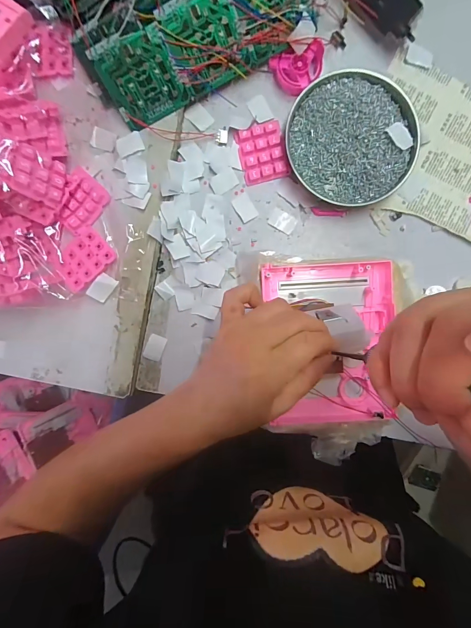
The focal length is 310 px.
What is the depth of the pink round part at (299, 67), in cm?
33.2
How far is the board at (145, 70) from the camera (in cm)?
31.2
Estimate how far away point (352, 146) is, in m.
0.326
